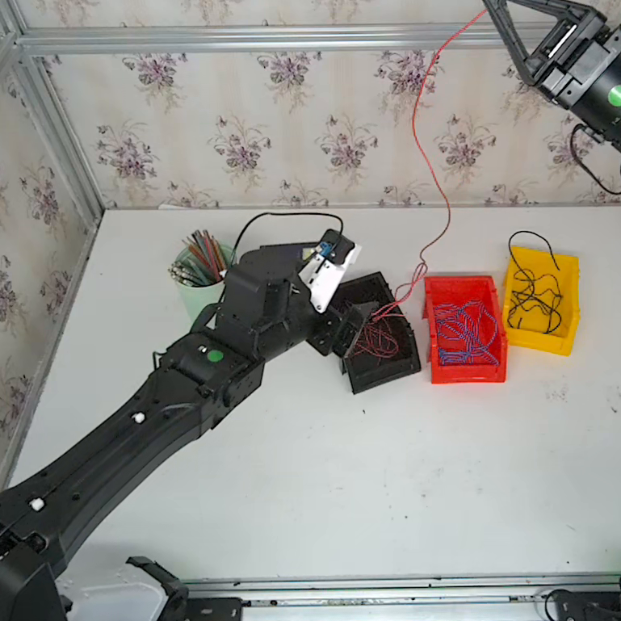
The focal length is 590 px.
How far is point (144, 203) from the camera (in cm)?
125.5
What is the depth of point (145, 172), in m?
1.209
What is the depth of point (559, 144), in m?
1.173
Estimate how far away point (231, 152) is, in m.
1.171
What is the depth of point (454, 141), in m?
1.169
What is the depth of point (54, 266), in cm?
111.6
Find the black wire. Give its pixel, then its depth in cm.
(534, 295), 106.8 cm
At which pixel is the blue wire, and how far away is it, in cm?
(467, 332), 100.3 cm
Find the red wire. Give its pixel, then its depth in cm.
(372, 337), 101.4 cm
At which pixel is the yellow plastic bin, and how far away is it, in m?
(542, 290), 1.077 m
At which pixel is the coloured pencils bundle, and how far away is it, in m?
(203, 259), 0.974 m
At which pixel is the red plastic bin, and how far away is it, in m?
(467, 329), 1.005 m
